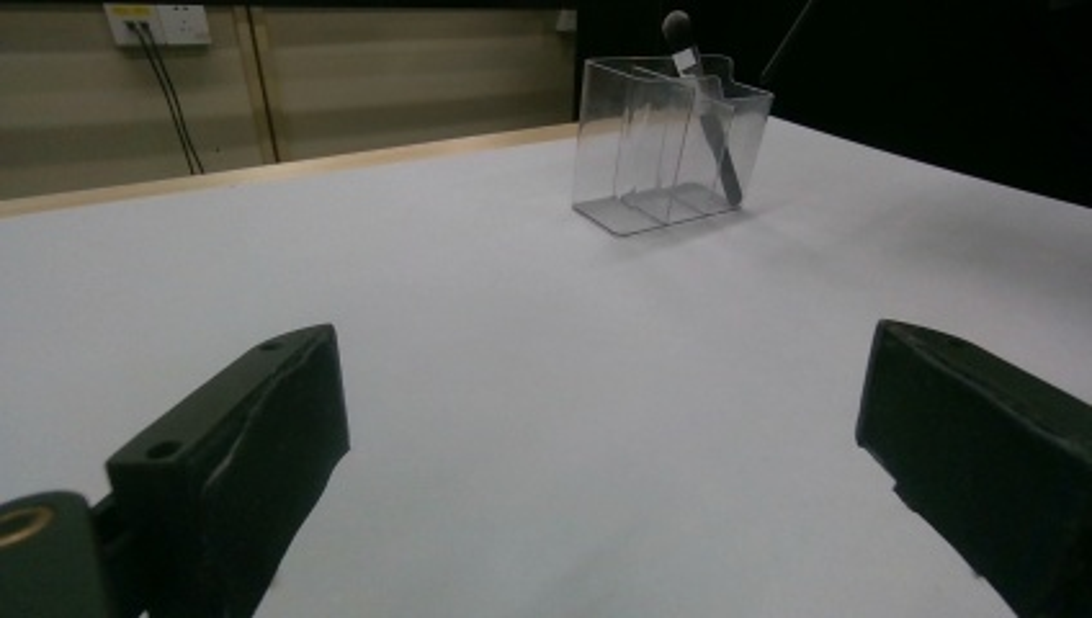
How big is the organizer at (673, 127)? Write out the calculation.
True size ≈ 11.7 cm
Edge pixels: (672, 60), (672, 222)
Size in pixels = 222 - 60 = 162 px
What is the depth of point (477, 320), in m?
0.279
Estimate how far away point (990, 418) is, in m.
0.069
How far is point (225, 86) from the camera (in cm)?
124.6
